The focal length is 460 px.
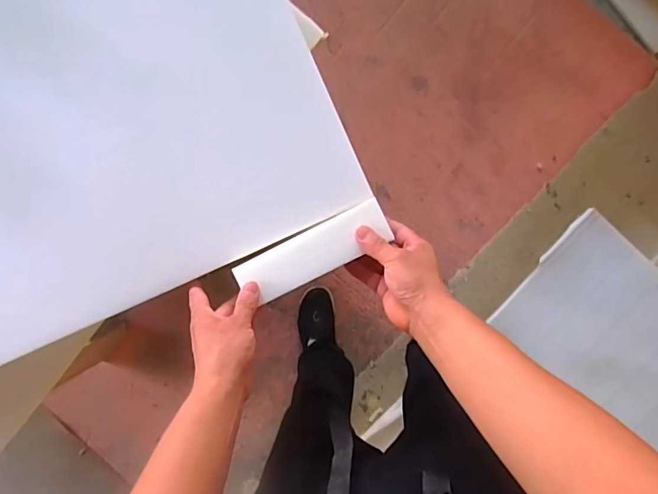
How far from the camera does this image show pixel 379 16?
48.43 inches

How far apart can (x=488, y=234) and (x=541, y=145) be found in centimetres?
27.2

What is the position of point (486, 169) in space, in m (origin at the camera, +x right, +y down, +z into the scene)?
(0.424, -0.209, 1.254)

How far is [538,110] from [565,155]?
0.472ft

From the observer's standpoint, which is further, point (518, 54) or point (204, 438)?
point (518, 54)

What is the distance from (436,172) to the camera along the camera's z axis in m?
1.266

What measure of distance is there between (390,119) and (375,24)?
25.2cm

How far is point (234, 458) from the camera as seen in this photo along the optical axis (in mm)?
1305

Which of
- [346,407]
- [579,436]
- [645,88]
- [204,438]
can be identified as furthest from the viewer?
[645,88]

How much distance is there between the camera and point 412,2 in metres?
1.234

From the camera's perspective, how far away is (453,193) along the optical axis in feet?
4.171

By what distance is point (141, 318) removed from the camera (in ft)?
4.264

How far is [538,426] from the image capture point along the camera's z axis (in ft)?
1.169

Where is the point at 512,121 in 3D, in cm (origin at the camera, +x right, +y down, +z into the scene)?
(48.3, -33.2, 123.3)

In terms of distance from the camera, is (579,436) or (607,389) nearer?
(579,436)

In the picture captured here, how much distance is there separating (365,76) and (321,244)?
0.845m

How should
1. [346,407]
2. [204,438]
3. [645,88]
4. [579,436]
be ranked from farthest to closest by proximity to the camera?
[645,88] > [346,407] > [204,438] > [579,436]

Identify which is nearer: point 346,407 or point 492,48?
point 346,407

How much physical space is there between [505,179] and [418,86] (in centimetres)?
34.5

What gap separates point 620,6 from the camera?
48.26 inches

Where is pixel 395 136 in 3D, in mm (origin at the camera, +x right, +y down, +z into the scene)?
(180, -300, 1255)

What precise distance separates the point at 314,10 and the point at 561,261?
3.080 feet

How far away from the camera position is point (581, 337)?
4.083 feet
